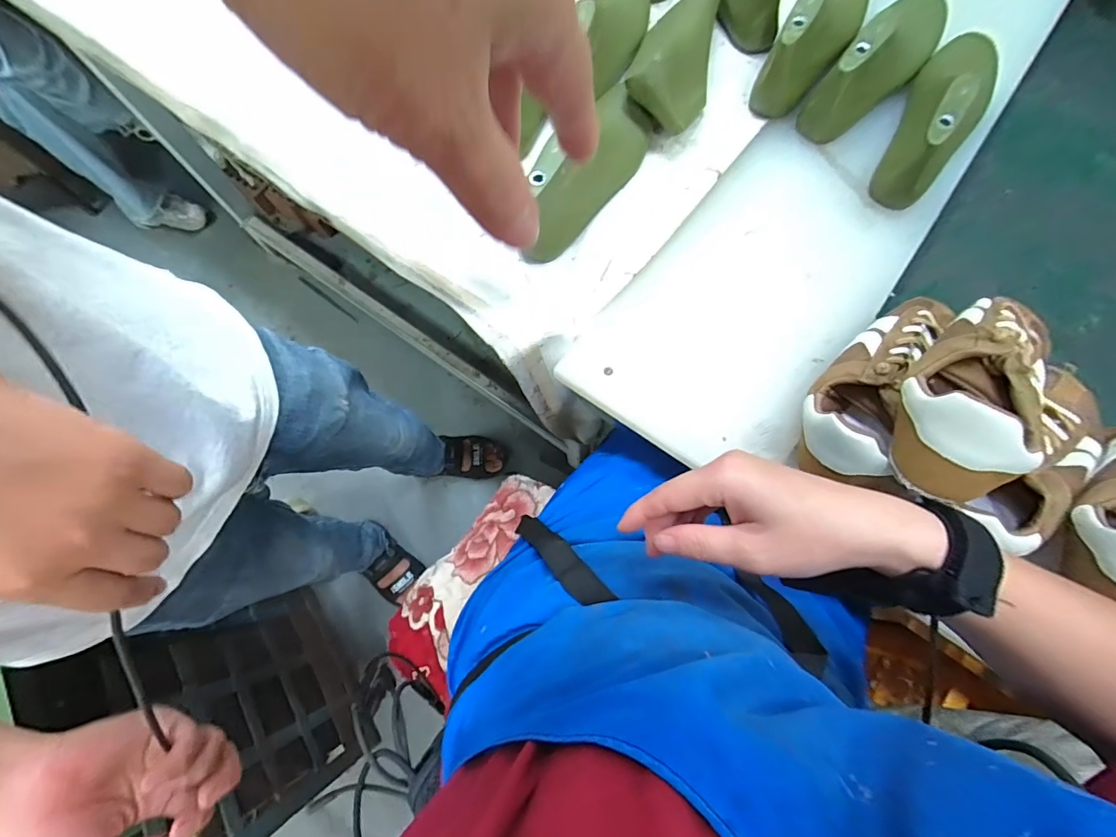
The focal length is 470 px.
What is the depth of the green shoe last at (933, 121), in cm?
51.8
